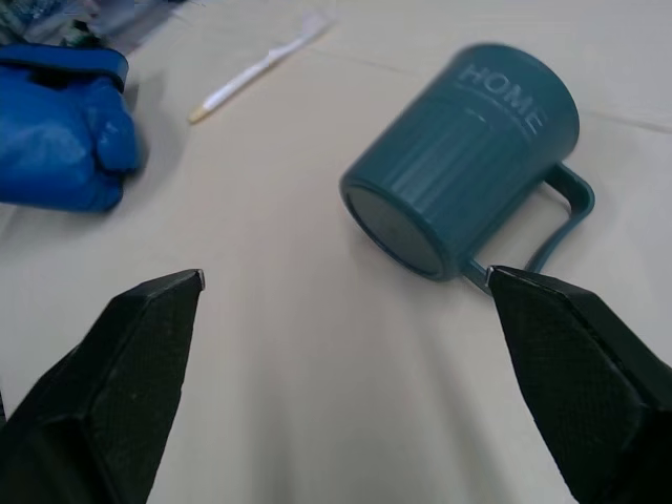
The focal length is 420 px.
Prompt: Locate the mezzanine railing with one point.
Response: no mezzanine railing in view

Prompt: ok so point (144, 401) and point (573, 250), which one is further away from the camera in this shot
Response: point (573, 250)

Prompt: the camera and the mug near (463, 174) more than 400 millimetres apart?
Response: nope

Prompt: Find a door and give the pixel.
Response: can't see any door

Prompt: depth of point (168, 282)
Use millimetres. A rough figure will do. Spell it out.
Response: eighty-five millimetres

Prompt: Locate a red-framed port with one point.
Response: red-framed port not found

